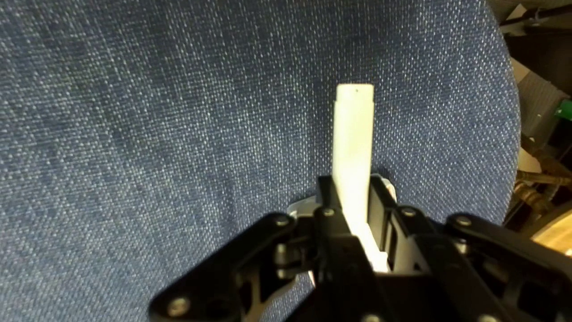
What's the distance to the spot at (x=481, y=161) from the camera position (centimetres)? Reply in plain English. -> In this image, the depth of the spot at (x=481, y=161) is roughly 30.4 cm.
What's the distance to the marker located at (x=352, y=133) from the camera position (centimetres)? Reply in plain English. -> In this image, the depth of the marker located at (x=352, y=133) is roughly 15.0 cm.
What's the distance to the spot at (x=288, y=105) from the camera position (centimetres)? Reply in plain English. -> In this image, the depth of the spot at (x=288, y=105) is roughly 24.5 cm.
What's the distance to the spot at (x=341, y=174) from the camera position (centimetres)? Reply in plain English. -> In this image, the depth of the spot at (x=341, y=174) is roughly 15.5 cm.
